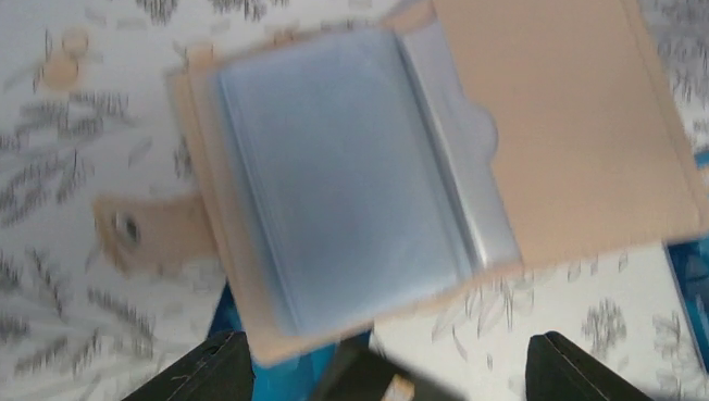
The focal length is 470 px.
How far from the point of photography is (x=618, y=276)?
0.179 metres

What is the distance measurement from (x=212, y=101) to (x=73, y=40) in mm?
52

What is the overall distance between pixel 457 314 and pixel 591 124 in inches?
3.18

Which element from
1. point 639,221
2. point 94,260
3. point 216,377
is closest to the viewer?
point 216,377

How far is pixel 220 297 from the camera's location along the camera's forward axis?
165 mm

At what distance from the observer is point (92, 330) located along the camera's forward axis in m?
0.161

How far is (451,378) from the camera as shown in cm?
17.0

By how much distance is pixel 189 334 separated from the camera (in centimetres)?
16.4

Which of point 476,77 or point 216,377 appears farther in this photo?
point 476,77

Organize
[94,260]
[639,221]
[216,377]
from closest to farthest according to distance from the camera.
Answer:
[216,377] < [639,221] < [94,260]

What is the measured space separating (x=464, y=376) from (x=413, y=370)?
19 millimetres

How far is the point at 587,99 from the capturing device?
143 mm

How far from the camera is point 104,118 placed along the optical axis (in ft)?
0.545

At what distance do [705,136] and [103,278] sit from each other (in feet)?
0.782

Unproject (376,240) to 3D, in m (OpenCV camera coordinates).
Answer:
(0.008, 0.013, 0.160)

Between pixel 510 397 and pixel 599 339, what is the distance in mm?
42

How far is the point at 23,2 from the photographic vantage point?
6.56 inches

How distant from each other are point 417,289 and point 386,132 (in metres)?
0.055

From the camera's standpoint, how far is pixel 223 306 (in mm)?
165

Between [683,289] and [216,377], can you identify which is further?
[683,289]

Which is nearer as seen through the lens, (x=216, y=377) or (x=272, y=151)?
(x=216, y=377)

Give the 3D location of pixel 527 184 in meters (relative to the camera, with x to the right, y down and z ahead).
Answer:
(0.060, -0.006, 0.158)

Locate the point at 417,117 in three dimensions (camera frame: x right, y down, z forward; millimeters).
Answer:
(23, -30, 168)
